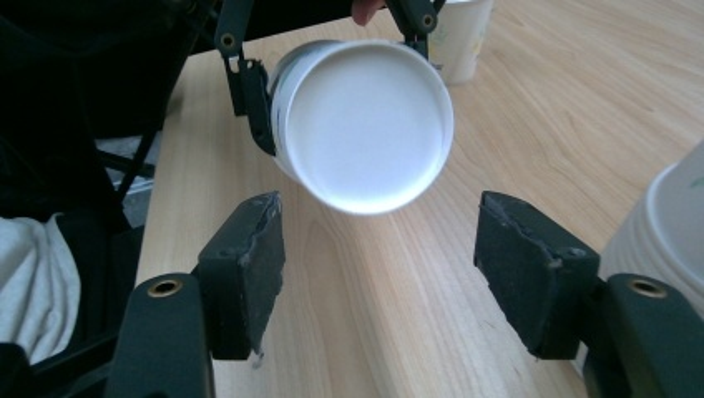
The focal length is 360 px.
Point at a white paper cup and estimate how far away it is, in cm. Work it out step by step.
Position in the image: (362, 121)
Opposite edges: (359, 42), (364, 213)
Apparent size = √((364 − 359)² + (213 − 42)²) = 171 px
Real size ≈ 5.3 cm
Distance from the camera = focal length × real size ÷ apparent size = 360 × 5.3 ÷ 171 = 11.2 cm
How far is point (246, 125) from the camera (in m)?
0.345
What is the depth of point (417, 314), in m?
0.204
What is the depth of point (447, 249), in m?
0.228
